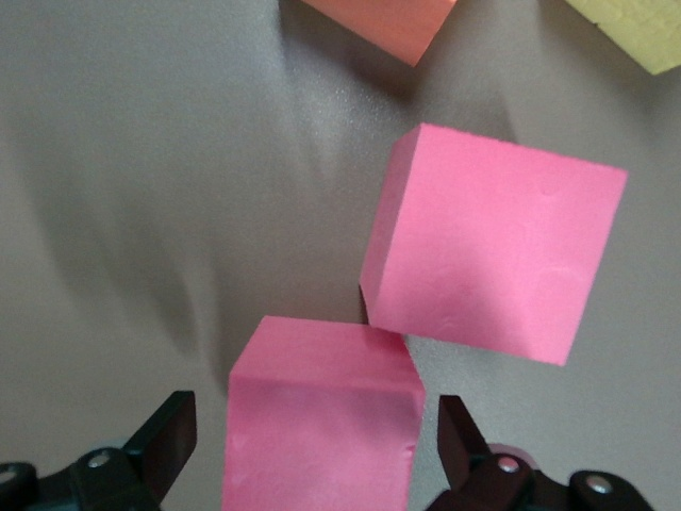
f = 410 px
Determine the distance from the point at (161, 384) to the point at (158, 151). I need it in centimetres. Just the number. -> 10.2
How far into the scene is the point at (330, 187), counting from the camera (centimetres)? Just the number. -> 17.2
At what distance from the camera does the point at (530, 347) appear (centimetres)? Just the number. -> 12.3
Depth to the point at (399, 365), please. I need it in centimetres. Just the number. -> 14.1
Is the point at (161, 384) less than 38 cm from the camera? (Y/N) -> Y
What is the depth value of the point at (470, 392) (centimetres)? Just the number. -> 18.9
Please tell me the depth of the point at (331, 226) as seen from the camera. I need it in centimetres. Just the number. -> 17.5
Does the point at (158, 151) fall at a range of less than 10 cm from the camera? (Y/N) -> N
